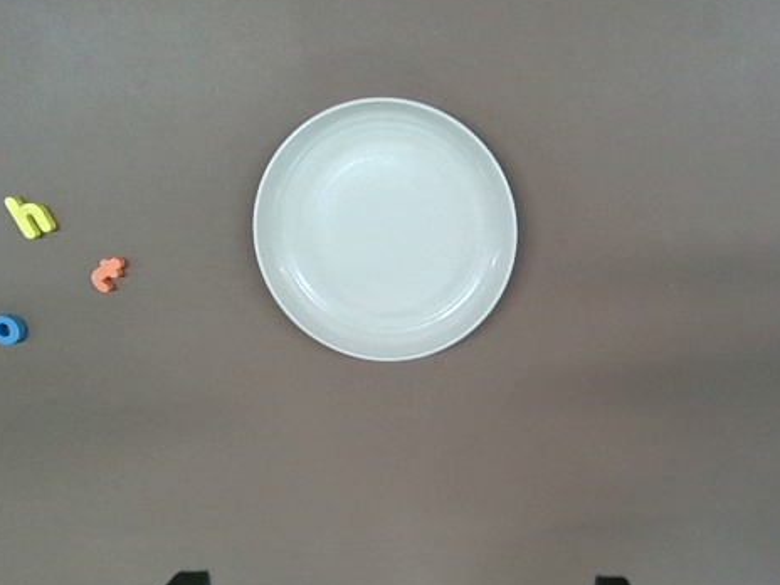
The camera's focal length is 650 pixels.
Would you say the plate is wider than 30 cm?
no
I'd like the distance from the camera to the plate. Round it. Tell me briefly.
Relative to the camera, the plate sits at a depth of 51 cm.
